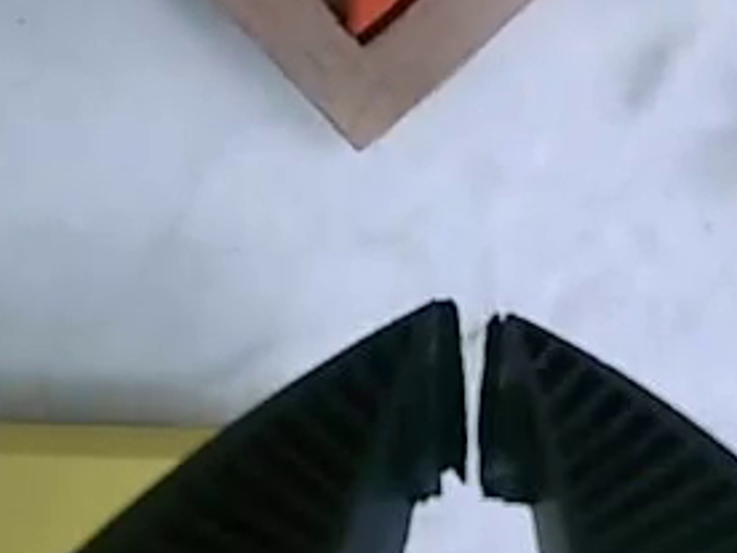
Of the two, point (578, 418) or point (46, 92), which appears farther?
point (46, 92)

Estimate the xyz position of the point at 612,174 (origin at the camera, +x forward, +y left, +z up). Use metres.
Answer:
(0.164, -0.034, 0.014)

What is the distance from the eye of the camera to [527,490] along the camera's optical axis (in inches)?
4.74

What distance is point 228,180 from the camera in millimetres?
169

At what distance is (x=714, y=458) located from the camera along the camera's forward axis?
0.107m

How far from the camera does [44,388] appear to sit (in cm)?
18.0

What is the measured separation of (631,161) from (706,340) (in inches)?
1.14

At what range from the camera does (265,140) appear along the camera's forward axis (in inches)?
6.57

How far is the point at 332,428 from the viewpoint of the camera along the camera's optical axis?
115mm

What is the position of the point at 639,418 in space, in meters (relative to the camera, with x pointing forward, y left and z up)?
(0.115, -0.026, -0.014)

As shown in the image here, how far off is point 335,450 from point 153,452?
0.228 ft

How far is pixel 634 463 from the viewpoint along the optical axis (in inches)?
4.25

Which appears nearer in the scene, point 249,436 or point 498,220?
point 249,436

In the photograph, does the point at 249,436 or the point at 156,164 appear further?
the point at 156,164

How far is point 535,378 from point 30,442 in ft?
0.276

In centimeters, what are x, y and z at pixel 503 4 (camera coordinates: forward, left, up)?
(15.1, -1.7, 3.5)

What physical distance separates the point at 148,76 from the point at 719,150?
0.258 feet

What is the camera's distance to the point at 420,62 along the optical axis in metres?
0.155

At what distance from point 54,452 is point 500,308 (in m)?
0.064

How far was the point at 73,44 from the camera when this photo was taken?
6.51 inches

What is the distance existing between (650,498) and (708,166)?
7.3cm
